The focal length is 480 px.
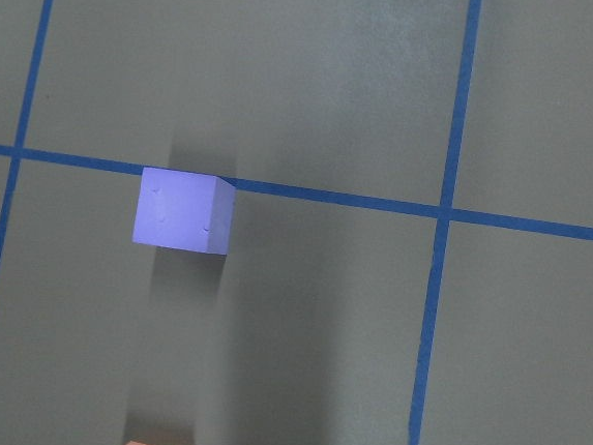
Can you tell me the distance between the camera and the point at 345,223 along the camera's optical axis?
1.357 feet

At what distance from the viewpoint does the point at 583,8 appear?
1.332 feet

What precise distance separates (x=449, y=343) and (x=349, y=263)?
0.10m

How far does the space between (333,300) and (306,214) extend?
78mm

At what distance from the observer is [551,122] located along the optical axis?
1.315 feet

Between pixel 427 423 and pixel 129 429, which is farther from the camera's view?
pixel 129 429

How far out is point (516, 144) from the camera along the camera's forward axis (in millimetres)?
402

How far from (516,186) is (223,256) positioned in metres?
0.26

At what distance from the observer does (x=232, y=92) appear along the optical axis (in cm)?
43.6

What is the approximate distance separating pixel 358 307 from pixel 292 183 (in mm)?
122

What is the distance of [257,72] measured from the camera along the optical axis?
17.12 inches

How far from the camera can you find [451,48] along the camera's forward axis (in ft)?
1.36

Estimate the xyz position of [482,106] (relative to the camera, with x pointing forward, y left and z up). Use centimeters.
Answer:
(40.9, -15.8, 9.9)

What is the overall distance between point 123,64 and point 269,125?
0.15 m

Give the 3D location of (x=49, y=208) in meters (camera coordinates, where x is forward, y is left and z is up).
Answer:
(0.448, 0.234, 0.013)

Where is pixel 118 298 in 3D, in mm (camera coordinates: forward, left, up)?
(431, 162, -69)

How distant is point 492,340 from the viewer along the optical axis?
0.39 meters

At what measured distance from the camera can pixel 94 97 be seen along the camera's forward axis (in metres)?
0.45

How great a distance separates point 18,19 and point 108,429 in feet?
1.33

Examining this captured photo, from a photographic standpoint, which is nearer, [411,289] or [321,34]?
[411,289]

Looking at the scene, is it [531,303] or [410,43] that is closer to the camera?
[531,303]
